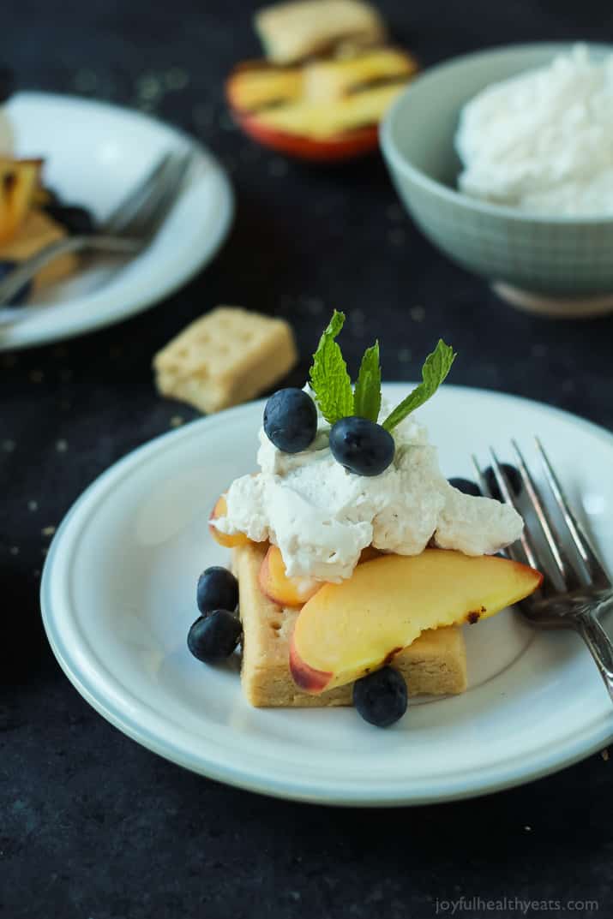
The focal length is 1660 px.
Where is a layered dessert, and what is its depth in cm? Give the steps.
Location: (354, 551)
Edge pixels: (340, 313), (346, 702)
Span in the image = sqrt((346 - 340)^2 + (702 - 313)^2) = 389 px
True span: about 10.2 cm
Depth = focal length * true span / span in the image = 1660 * 10.2 / 389 = 43.5 cm
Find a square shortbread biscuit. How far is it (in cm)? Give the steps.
Location: (274, 644)
Edge pixels: (243, 631), (465, 681)
Span in the image = sqrt((465 - 243)^2 + (681 - 631)^2) = 228 px
True span: about 5.9 cm
Depth = focal length * true span / span in the image = 1660 * 5.9 / 228 = 43.0 cm
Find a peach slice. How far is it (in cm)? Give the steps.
Location: (397, 611)
Edge pixels: (290, 653), (525, 565)
Span in the image = sqrt((525 - 290)^2 + (653 - 565)^2) = 251 px
True span: about 6.5 cm
Depth = focal length * true span / span in the image = 1660 * 6.5 / 251 = 43.0 cm
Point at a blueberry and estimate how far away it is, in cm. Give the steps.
Location: (291, 420)
Edge pixels: (288, 388), (294, 452)
Span in the image = sqrt((294 - 288)^2 + (452 - 388)^2) = 64 px
True span: about 1.7 cm
Depth = focal length * true span / span in the image = 1660 * 1.7 / 64 = 44.1 cm
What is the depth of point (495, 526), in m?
0.45
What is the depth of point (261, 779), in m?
0.40
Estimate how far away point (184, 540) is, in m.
0.49
